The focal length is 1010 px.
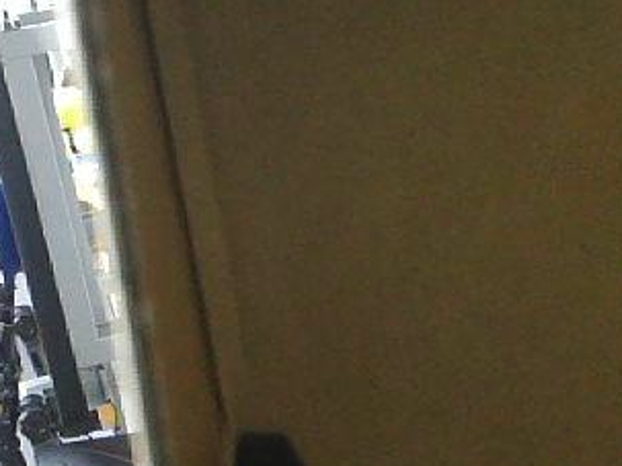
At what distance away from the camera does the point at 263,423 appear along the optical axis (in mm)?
135

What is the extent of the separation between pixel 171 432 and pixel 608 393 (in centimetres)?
7.2

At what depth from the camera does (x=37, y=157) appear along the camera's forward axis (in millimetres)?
727

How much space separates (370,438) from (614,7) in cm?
6.4

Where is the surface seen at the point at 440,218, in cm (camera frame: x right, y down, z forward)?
(1.7, -0.2, 13.3)

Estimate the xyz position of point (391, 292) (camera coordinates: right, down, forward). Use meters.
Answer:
(0.010, 0.008, 0.134)

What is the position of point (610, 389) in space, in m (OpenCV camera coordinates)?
(0.040, 0.021, 0.142)

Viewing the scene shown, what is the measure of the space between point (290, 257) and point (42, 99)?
2.058 feet

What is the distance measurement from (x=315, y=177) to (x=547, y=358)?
0.131 feet

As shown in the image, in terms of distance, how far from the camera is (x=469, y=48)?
13.1cm

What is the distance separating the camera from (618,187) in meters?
0.14

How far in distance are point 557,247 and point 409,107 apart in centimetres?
2.7

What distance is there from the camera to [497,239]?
135 mm

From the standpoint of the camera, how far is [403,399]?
13.8 centimetres

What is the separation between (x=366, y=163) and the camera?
0.13 metres

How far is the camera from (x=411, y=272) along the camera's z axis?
134mm

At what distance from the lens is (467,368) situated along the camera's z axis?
0.14 metres
